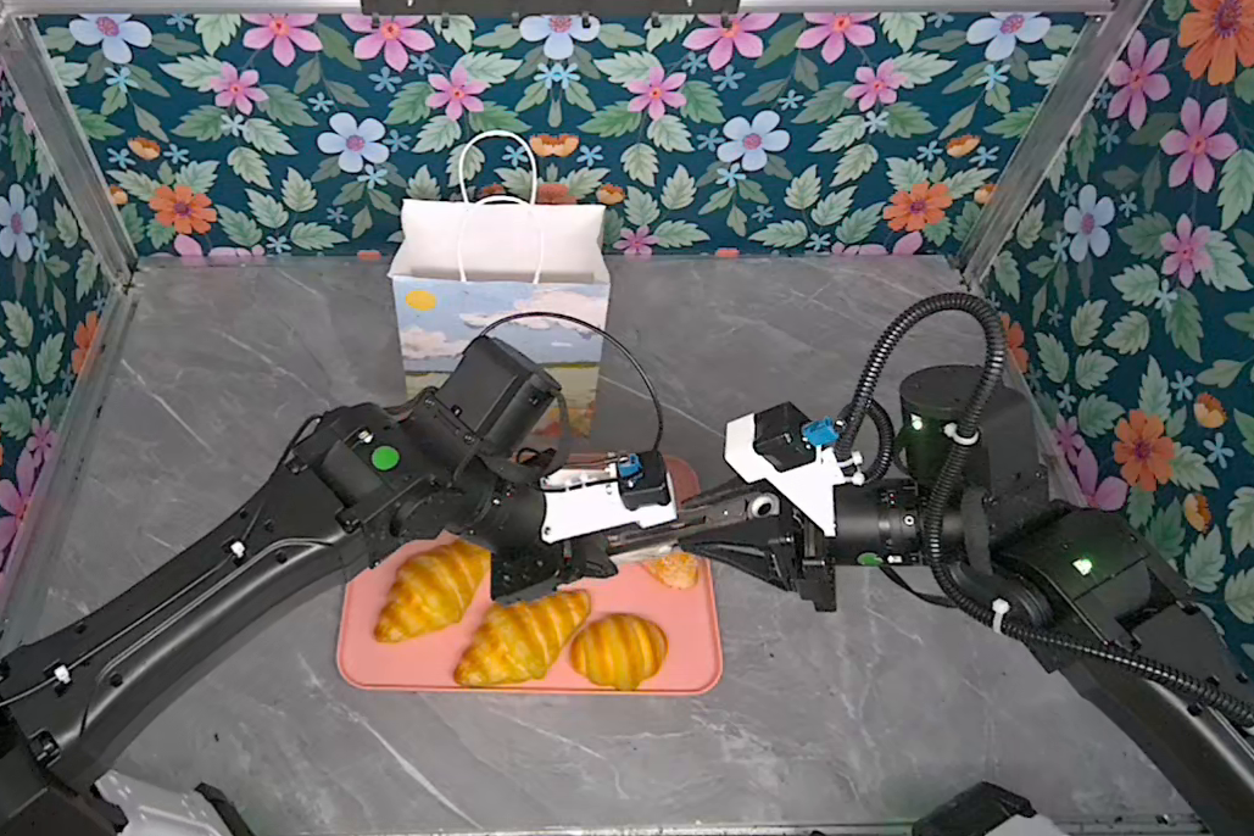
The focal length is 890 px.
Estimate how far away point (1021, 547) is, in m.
0.50
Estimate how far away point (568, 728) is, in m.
0.85
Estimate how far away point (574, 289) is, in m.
0.85
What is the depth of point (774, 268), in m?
1.24
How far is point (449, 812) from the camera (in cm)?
80.7
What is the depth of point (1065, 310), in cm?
108.8
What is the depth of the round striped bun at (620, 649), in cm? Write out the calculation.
Edge pixels: (578, 628), (662, 670)
True span ≈ 8.9 cm
Span in pixels = √((662 − 578)² + (670 − 628)²) = 94 px
Distance from the camera = focal length × true span / span in pixels = 890 × 8.9 / 94 = 84.3 cm
